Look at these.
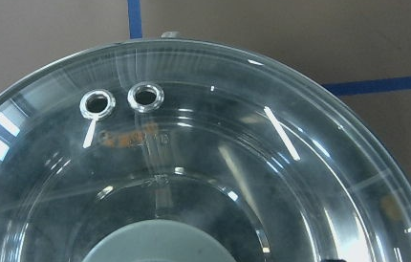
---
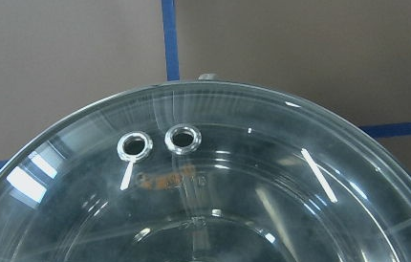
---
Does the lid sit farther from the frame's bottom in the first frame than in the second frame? yes
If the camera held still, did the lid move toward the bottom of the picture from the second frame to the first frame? no
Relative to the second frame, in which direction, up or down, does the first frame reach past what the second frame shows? down
